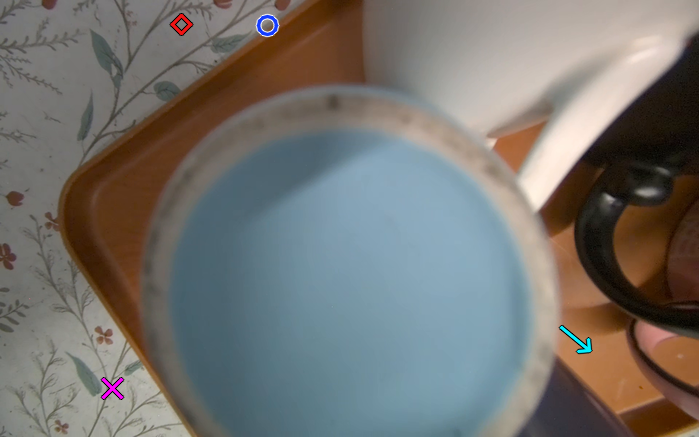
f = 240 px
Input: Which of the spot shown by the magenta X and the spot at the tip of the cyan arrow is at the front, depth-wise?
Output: spot at the tip of the cyan arrow
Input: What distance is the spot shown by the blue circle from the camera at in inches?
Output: 5.0
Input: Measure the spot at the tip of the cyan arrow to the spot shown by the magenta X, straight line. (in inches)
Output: 12.2
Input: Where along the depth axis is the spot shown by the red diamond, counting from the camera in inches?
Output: 5.1
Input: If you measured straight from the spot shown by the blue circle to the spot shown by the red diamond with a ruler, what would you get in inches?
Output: 1.9
